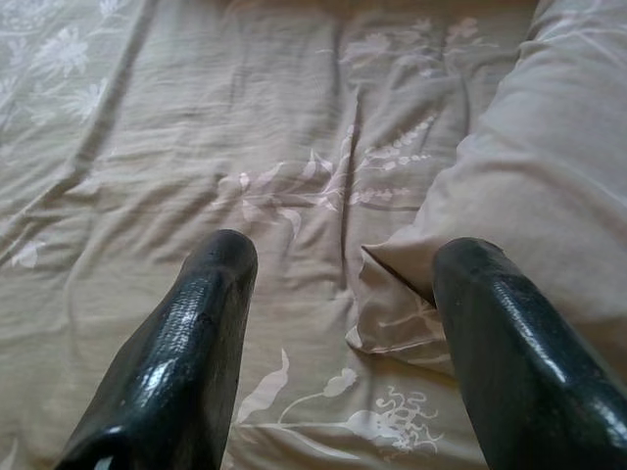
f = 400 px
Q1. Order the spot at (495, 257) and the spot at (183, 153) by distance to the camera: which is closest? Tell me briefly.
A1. Closer: the spot at (495, 257)

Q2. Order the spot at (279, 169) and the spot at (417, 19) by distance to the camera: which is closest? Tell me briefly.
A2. Closer: the spot at (279, 169)

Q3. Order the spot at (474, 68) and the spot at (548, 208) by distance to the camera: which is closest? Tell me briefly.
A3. Closer: the spot at (548, 208)

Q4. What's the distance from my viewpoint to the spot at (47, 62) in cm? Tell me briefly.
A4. About 52.3 centimeters.

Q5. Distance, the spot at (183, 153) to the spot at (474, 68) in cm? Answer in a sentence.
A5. I'd say 36.4 centimeters.

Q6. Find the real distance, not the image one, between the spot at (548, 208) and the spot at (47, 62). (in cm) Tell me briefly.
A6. Approximately 61.6 centimeters.

